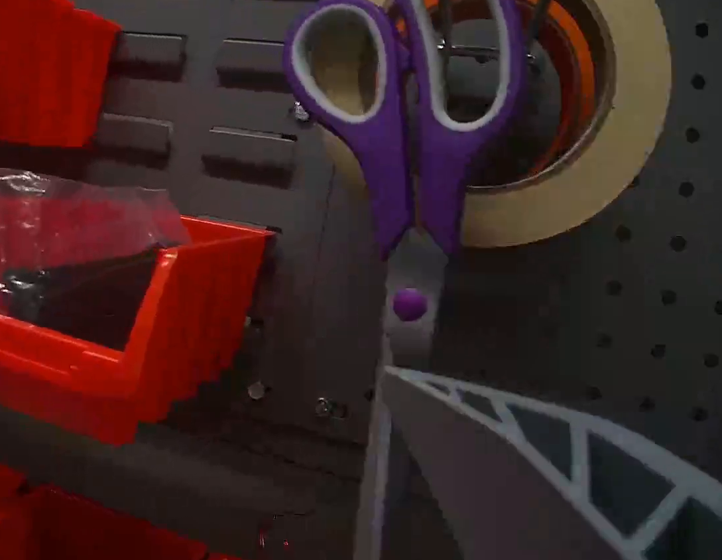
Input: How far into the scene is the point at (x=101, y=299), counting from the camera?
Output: ~25.7 centimetres
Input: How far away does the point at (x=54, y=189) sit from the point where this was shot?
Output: ~24.3 centimetres
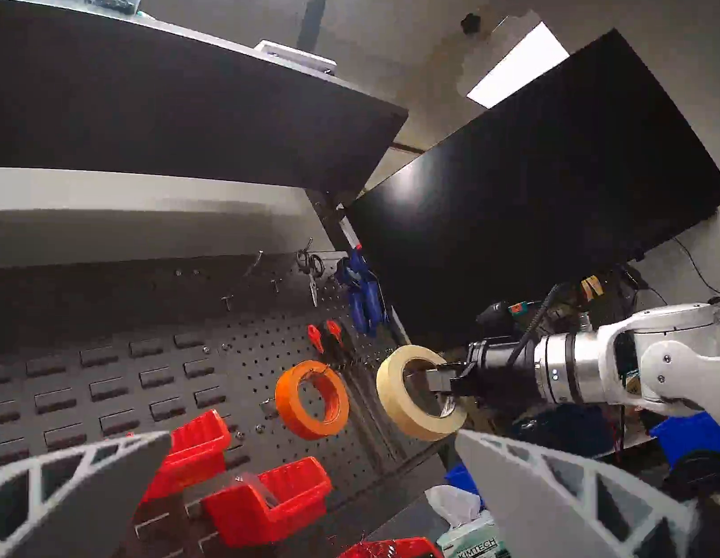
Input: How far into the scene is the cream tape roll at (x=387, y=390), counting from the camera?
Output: ~48.2 centimetres
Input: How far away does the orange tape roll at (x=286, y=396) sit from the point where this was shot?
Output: ~61.5 centimetres
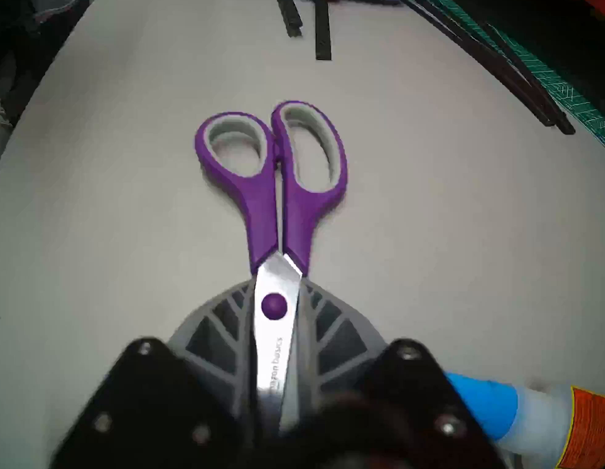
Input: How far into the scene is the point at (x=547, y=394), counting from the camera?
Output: ~9.4 centimetres
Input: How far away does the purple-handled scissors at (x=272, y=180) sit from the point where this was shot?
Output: ~13.8 centimetres
